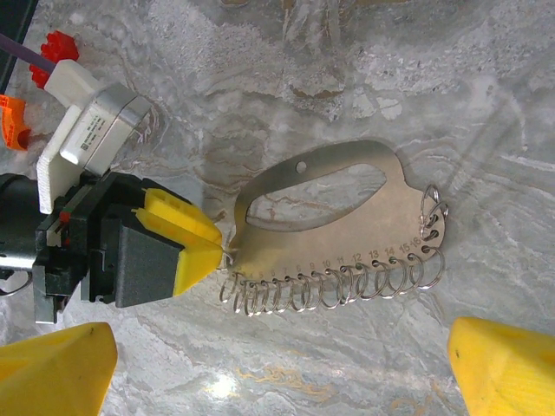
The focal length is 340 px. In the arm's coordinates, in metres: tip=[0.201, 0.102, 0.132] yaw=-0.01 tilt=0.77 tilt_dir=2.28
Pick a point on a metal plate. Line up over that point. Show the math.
Metal plate: pixel (380, 231)
Where the gripper would land: (393, 287)
Gap right in the picture ≈ -0.005 m
Gap up in the picture ≈ 0.032 m
Picture right, in the arm's axes = (cos(yaw), sin(yaw)) = (cos(-0.01), sin(-0.01)) = (1.000, -0.010)
Picture up, in the arm's axes = (-sin(yaw), cos(yaw)) = (0.010, 1.000)
Move = gap right × picture right + gap up × picture up = -0.005 × (1.000, -0.010) + 0.032 × (0.010, 1.000) = (-0.005, 0.032) m
Goal = tip + move = (0.201, 0.102) + (-0.005, 0.032) = (0.196, 0.134) m
Distance to move = √((-0.005)² + 0.032²) = 0.032 m
Lined up already (within 0.02 m)? 0.032 ≥ 0.02, so no
